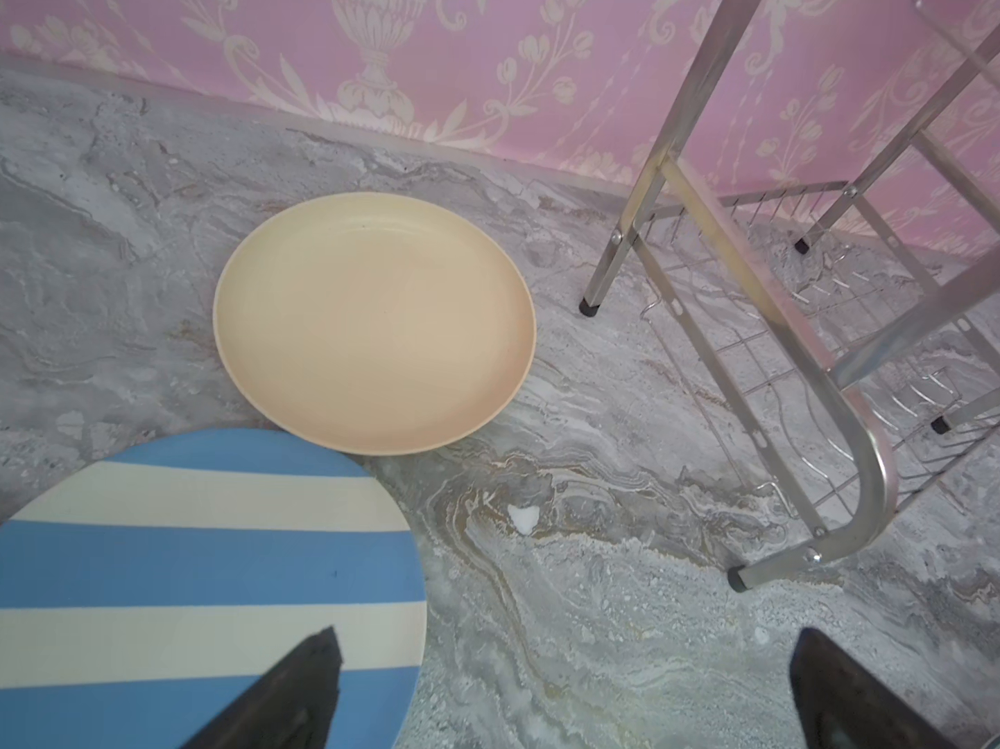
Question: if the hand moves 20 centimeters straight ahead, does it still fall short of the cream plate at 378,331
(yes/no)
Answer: yes

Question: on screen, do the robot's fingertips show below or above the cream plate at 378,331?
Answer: below

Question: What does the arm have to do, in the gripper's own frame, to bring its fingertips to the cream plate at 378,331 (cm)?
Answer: left: 12.7, down: 2.5, forward: 24.8

